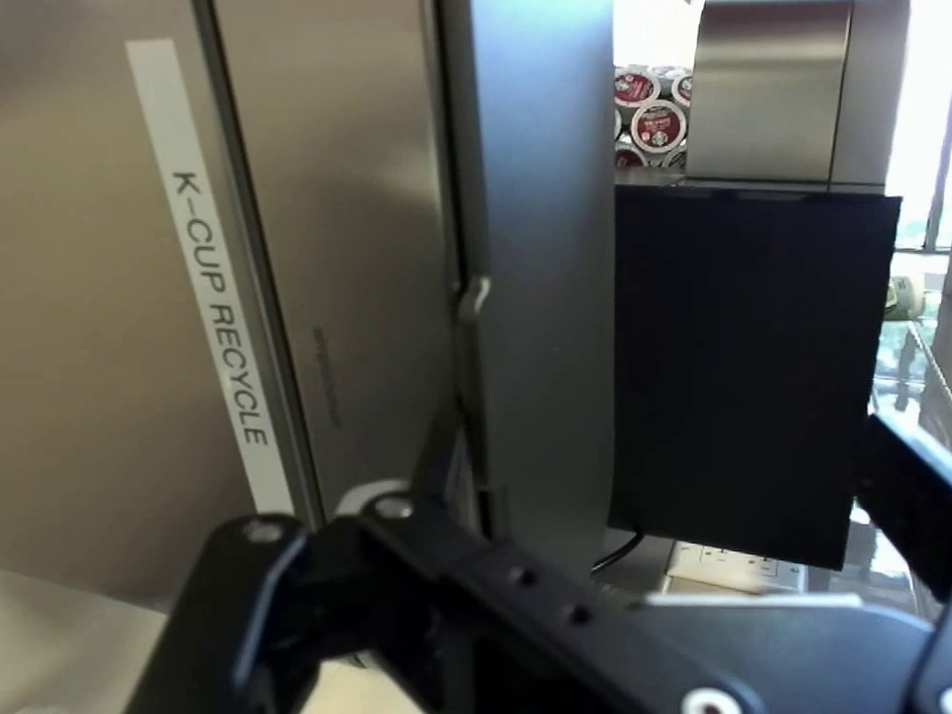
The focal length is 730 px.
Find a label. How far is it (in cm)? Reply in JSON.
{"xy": [151, 53], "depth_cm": 14.2}
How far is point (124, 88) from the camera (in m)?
0.147
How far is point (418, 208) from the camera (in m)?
0.139
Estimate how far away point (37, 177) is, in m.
0.166
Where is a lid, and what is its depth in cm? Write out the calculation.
Location: (658, 122)
Opposite edges: (657, 100), (657, 153)
Apparent span = 153 - 100 = 53 px
Physical span ≈ 4.8 cm
Depth = focal length · physical span / apparent span = 730 · 4.8 / 53 = 66.1 cm
